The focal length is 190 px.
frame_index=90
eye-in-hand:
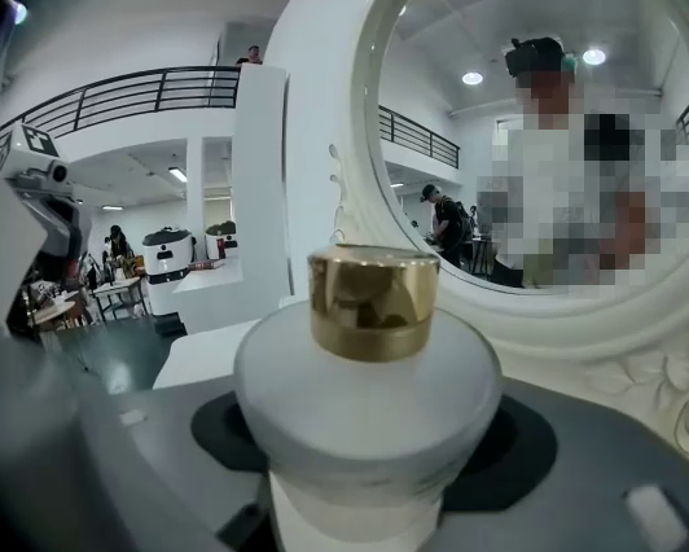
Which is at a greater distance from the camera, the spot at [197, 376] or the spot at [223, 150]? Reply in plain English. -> Measured from the camera, the farther of the spot at [197, 376] and the spot at [223, 150] is the spot at [223, 150].
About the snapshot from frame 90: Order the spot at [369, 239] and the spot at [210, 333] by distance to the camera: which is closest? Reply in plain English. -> From the camera's viewpoint, the closer of the spot at [369, 239] and the spot at [210, 333] is the spot at [369, 239].
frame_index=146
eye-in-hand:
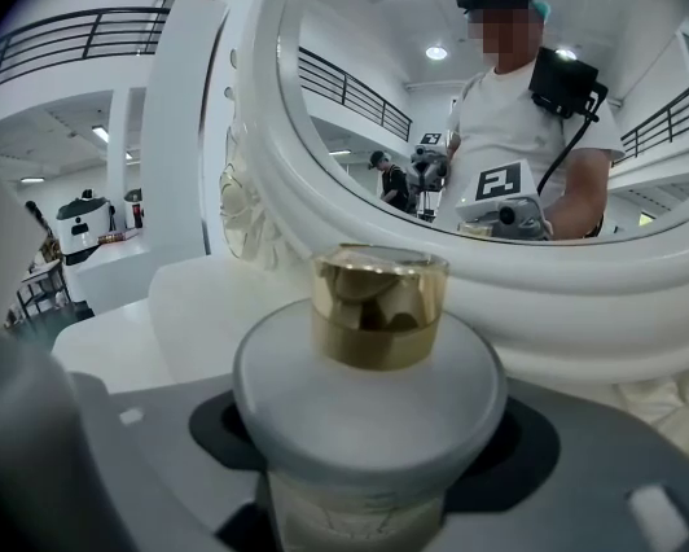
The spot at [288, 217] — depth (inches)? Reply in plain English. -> In camera coordinates, the spot at [288, 217] has a depth of 5.8 inches.
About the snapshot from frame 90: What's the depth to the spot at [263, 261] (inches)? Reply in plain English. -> The estimated depth of the spot at [263, 261] from the camera is 41.4 inches.
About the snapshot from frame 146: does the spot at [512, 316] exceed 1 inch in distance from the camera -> Yes.
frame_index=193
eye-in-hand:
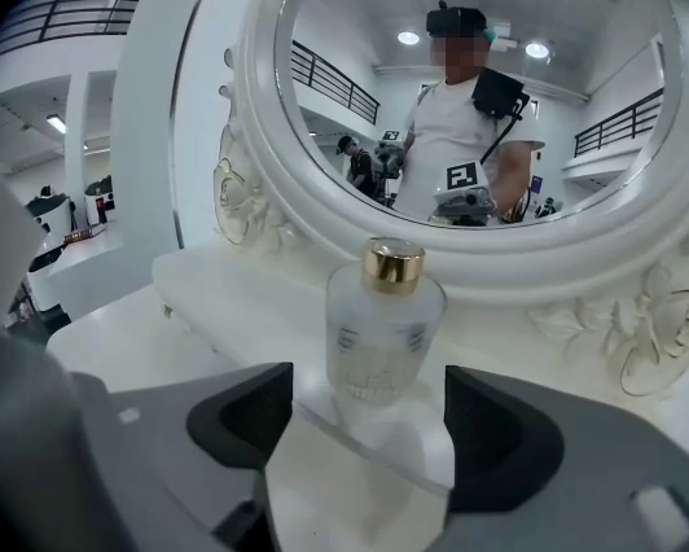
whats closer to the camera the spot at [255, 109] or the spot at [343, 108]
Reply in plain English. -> In the comparison between the spot at [255, 109] and the spot at [343, 108], the closer to the camera is the spot at [255, 109].
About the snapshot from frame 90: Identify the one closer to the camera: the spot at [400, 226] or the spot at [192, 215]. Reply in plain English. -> In the depth comparison of the spot at [400, 226] and the spot at [192, 215], the closer one is the spot at [400, 226].
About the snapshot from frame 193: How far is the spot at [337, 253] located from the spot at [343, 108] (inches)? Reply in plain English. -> The distance of the spot at [337, 253] from the spot at [343, 108] is about 203.8 inches.
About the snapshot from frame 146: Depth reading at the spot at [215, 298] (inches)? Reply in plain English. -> The spot at [215, 298] is at a depth of 8.7 inches.
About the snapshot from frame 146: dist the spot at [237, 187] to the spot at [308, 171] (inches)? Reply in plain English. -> The real-world distance between the spot at [237, 187] and the spot at [308, 171] is approximately 5.8 inches.
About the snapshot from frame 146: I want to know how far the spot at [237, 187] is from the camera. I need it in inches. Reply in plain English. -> The spot at [237, 187] lies at roughly 9.1 inches from the camera.
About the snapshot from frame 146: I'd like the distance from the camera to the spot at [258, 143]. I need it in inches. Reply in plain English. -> The camera is separated from the spot at [258, 143] by 6.2 inches.
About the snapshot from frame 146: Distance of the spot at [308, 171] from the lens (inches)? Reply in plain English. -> The image puts the spot at [308, 171] at a depth of 5.6 inches.
